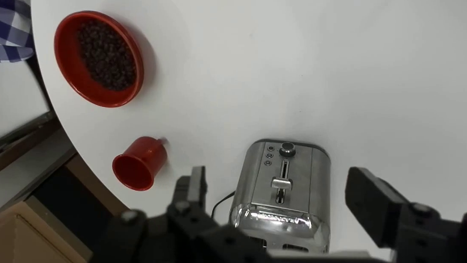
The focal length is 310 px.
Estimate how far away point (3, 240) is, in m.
0.988
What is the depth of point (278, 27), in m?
0.476
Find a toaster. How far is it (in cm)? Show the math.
Position in the image: (298, 197)
Opposite edges: (234, 191), (330, 198)
Apparent span = sqrt((330 - 234)^2 + (198 - 191)^2) = 96 px
Actual span: about 14.7 cm
Distance from the camera = focal length * actual span / apparent span = 310 * 14.7 / 96 = 47.5 cm
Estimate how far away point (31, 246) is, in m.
1.020
